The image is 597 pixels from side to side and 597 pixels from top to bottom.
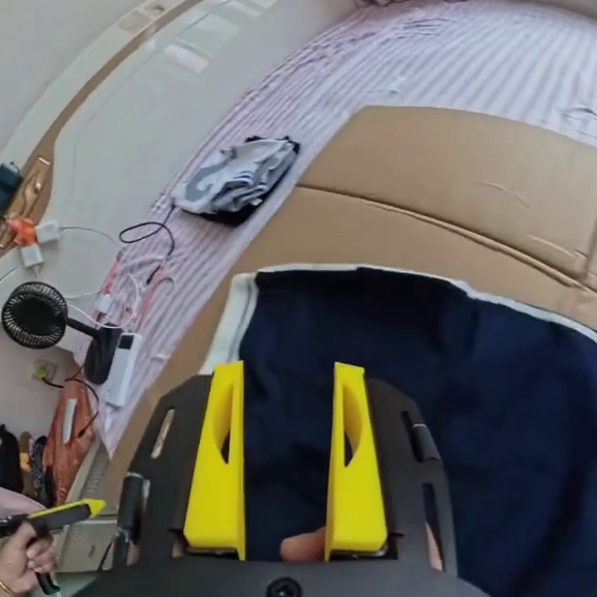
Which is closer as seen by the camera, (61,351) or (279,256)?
(279,256)

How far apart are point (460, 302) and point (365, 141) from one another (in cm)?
47.8

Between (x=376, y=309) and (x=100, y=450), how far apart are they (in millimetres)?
1240

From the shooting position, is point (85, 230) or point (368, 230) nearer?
point (368, 230)

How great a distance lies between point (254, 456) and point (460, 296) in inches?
14.80

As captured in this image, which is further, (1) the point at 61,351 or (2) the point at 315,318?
(1) the point at 61,351

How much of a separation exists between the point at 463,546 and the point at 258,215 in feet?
2.555

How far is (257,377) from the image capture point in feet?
1.478

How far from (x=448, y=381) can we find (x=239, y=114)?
1329 mm

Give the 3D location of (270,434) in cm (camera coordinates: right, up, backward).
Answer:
(-4.1, -20.1, -39.9)

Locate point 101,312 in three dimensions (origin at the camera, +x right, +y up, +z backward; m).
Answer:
(-0.802, -0.020, -1.031)

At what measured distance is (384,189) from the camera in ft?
1.773

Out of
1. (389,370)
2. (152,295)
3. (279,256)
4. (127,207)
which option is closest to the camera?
(389,370)

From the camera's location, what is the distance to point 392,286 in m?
0.406

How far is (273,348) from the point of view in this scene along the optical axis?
464 mm

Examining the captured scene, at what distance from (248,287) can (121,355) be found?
55.5 cm

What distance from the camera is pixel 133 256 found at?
1056 millimetres

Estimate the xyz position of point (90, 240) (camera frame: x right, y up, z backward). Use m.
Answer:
(-0.858, 0.291, -1.042)

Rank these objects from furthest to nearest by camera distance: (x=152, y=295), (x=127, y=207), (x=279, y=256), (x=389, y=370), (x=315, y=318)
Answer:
(x=127, y=207) → (x=152, y=295) → (x=279, y=256) → (x=315, y=318) → (x=389, y=370)

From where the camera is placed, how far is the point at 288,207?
67.9 centimetres

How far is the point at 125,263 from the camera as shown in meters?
1.066

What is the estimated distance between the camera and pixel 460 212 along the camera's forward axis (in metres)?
0.430

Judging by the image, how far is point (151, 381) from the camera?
67.9 cm
